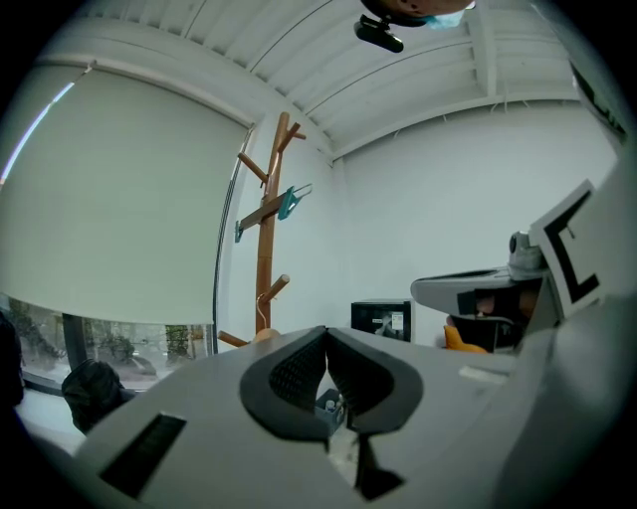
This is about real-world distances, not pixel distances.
Distance (the spot at [419, 217], the spot at [350, 142]) ... 115.4 centimetres
the spot at [343, 139] depth from viewpoint ... 155.3 centimetres
the spot at [350, 142] depth estimate ... 148.7 centimetres
